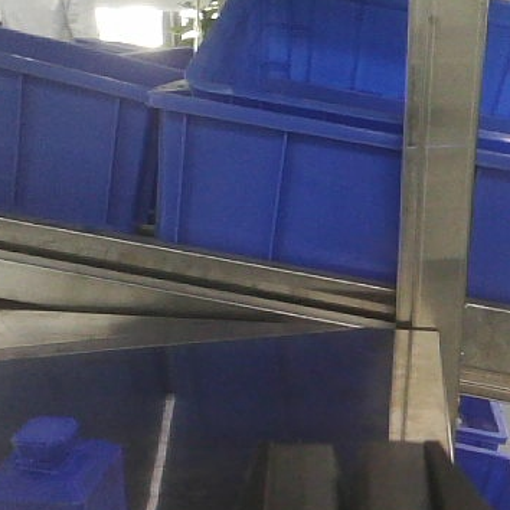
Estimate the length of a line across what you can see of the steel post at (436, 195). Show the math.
Actual span ≈ 6.3 cm
Opposite edges: (402, 194), (472, 197)
Span in pixels = √((472 − 402)² + (197 − 194)²) = 70 px
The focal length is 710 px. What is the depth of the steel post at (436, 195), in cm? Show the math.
Depth = focal length × actual span / span in pixels = 710 × 6.3 / 70 = 63.9 cm
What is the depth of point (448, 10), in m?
0.60
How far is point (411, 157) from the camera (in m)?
0.65
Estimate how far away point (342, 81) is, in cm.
100.5
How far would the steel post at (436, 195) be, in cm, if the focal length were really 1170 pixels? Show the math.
Depth = focal length × actual span / span in pixels = 1170 × 6.3 / 70 = 105.3 cm
